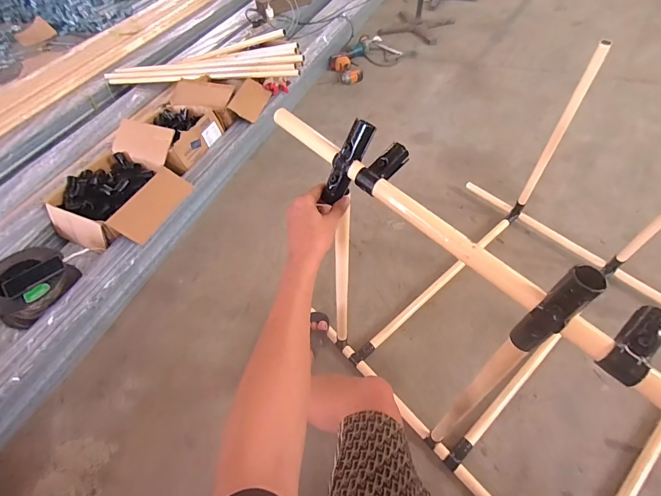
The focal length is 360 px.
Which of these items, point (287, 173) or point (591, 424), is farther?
point (287, 173)

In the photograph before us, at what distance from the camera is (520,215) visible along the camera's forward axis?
1343 millimetres

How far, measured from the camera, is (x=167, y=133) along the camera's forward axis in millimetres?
1359

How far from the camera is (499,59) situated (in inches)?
78.49

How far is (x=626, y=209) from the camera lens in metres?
1.366

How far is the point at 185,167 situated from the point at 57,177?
597 mm

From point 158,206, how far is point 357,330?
82.5 centimetres

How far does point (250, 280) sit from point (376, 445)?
84.0cm

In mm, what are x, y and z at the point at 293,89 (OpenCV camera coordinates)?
(-193, -822, 1855)

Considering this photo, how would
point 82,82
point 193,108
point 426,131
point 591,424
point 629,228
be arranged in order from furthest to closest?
1. point 82,82
2. point 426,131
3. point 193,108
4. point 629,228
5. point 591,424

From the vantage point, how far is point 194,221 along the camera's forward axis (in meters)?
1.460

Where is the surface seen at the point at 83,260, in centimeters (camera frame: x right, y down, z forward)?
(-89.1, 4.6, 128.6)

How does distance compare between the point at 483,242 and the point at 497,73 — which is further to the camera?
the point at 497,73

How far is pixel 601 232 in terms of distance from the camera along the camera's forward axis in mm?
1304

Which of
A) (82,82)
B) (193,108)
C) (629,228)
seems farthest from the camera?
(82,82)

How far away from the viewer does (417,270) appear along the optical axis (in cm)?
125.2

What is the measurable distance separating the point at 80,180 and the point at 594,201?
1.978 m

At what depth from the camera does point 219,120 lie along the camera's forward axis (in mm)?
1563

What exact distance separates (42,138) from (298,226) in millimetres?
2025

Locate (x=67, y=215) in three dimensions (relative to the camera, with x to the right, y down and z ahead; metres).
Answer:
(-0.876, -0.107, 1.187)

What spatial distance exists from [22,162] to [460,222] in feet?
6.535

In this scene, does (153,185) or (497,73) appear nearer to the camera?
(153,185)

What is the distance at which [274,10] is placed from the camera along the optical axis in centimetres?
218.4
